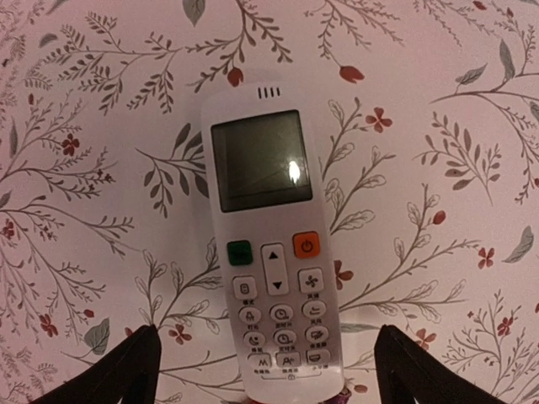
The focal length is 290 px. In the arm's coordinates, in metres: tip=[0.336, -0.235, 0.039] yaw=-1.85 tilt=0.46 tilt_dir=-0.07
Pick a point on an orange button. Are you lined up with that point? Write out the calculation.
Orange button: pixel (306, 241)
Going straight down, the gripper lands at: (272, 327)
Offset right in the picture ≈ 0.013 m
Offset up in the picture ≈ 0.036 m
Picture right, in the arm's axes = (cos(yaw), sin(yaw)) = (cos(-1.85), sin(-1.85)) = (-0.276, -0.961)
Picture up, in the arm's axes = (-sin(yaw), cos(yaw)) = (0.961, -0.276)
Move = offset right × picture right + offset up × picture up = 0.013 × (-0.276, -0.961) + 0.036 × (0.961, -0.276) = (0.031, -0.022) m
Target = tip + move = (0.336, -0.235) + (0.031, -0.022) = (0.367, -0.257) m
Length of the move = √(0.031² + (-0.022)²) = 0.038 m
Lined up (within 0.02 m)? 0.038 ≥ 0.02, so no
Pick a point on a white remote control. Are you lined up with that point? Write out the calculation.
White remote control: pixel (264, 178)
Going straight down, the gripper lands at: (272, 327)
Offset right in the picture ≈ -0.003 m
Offset up in the picture ≈ 0.061 m
Picture right, in the arm's axes = (cos(yaw), sin(yaw)) = (cos(-1.85), sin(-1.85)) = (-0.276, -0.961)
Picture up, in the arm's axes = (-sin(yaw), cos(yaw)) = (0.961, -0.276)
Move = offset right × picture right + offset up × picture up = -0.003 × (-0.276, -0.961) + 0.061 × (0.961, -0.276) = (0.059, -0.014) m
Target = tip + move = (0.336, -0.235) + (0.059, -0.014) = (0.395, -0.249) m
Length of the move = √(0.059² + (-0.014)²) = 0.061 m
Lined up (within 0.02 m)? 0.061 ≥ 0.02, so no
